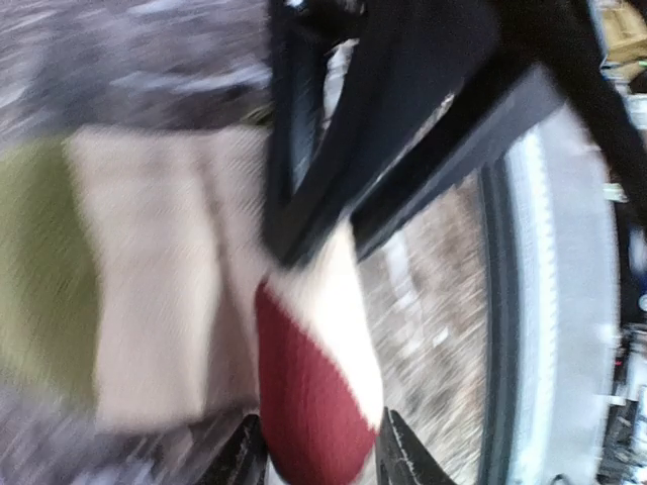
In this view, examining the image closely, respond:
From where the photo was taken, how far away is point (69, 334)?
0.076 meters

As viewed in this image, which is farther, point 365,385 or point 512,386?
point 512,386

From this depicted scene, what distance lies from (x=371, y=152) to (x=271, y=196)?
0.032 metres

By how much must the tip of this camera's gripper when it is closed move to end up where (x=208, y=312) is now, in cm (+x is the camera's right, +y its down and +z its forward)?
(-3.4, -3.4, 0.6)

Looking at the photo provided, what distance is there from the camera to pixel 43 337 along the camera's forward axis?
7.2 centimetres

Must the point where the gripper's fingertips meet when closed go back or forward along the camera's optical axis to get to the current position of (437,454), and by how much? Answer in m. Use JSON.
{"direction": "forward", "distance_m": 0.058}

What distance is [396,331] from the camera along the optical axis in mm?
139

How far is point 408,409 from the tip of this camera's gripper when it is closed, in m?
0.066

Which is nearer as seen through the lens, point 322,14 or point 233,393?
point 322,14

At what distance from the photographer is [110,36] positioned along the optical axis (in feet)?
0.282

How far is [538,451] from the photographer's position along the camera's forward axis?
0.721 feet

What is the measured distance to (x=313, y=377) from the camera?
7.1cm

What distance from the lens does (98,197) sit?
0.084 metres

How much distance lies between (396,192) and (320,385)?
0.045 meters

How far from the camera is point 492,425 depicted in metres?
0.182

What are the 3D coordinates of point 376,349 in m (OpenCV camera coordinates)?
(0.024, 0.042, 0.133)

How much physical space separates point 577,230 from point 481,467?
0.264 meters

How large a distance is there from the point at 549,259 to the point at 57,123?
0.311 m

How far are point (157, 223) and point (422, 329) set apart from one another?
0.385 ft

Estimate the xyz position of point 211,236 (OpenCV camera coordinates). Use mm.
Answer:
(-31, -2, 102)

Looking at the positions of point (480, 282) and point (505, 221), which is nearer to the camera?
point (480, 282)

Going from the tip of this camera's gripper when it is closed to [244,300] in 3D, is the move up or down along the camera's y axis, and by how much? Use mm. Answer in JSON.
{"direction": "up", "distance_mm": 37}

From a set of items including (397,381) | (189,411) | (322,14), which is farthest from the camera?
(397,381)

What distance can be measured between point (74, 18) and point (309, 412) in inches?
5.36

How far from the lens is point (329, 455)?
68 millimetres

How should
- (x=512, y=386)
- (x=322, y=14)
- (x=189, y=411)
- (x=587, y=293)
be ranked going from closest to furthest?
1. (x=322, y=14)
2. (x=189, y=411)
3. (x=512, y=386)
4. (x=587, y=293)

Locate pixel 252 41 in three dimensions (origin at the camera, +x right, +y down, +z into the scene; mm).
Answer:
(-24, -76, 115)
